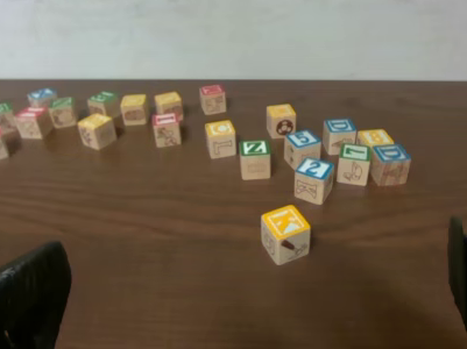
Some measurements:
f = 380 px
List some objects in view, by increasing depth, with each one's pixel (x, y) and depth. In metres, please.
1. wooden alphabet block: [285, 235]; 0.287 m
2. wooden alphabet block: [315, 178]; 0.346 m
3. wooden alphabet block: [390, 163]; 0.367 m
4. wooden alphabet block: [354, 161]; 0.372 m
5. wooden alphabet block: [254, 155]; 0.380 m
6. wooden alphabet block: [302, 144]; 0.393 m
7. wooden alphabet block: [337, 132]; 0.415 m
8. wooden alphabet block: [220, 135]; 0.416 m
9. wooden alphabet block: [97, 132]; 0.438 m
10. wooden alphabet block: [165, 128]; 0.441 m
11. wooden alphabet block: [281, 119]; 0.450 m
12. wooden alphabet block: [32, 122]; 0.459 m
13. wooden alphabet block: [134, 108]; 0.484 m
14. wooden alphabet block: [63, 114]; 0.485 m
15. wooden alphabet block: [169, 101]; 0.489 m
16. wooden alphabet block: [212, 98]; 0.505 m
17. wooden alphabet block: [41, 98]; 0.510 m

